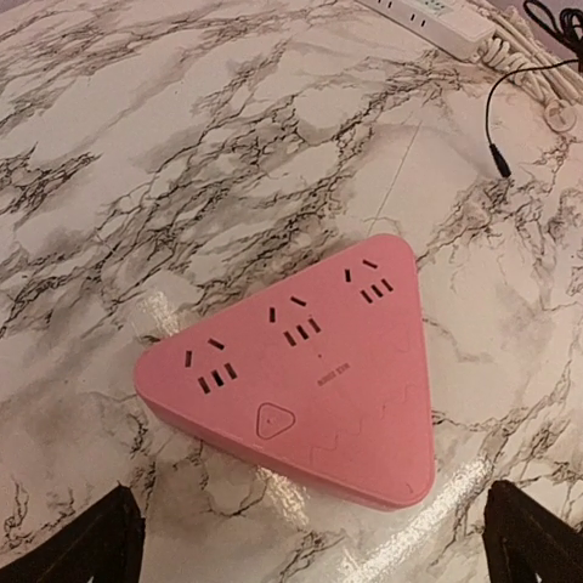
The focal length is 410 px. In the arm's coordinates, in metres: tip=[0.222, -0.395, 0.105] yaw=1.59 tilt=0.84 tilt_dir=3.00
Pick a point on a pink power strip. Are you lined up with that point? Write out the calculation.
Pink power strip: pixel (303, 379)
Spot straight below the gripper: (278, 490)
Offset right in the image ≈ 0.007 m
Offset up in the image ≈ 0.047 m
Image right, in the arm's axes = (cos(yaw), sin(yaw)) = (cos(1.59), sin(1.59)) = (-0.019, 1.000)
Image up, in the arm's axes = (-sin(yaw), cos(yaw)) = (-1.000, -0.019)
Move = offset right × image right + offset up × image up = 0.007 × (-0.019, 1.000) + 0.047 × (-1.000, -0.019) = (-0.047, 0.006) m
Target = tip + move = (0.222, -0.395) + (-0.047, 0.006) = (0.175, -0.389) m
Distance to move = √((-0.047)² + 0.006²) = 0.047 m
Lined up (within 0.02 m)? 0.047 ≥ 0.02, so no
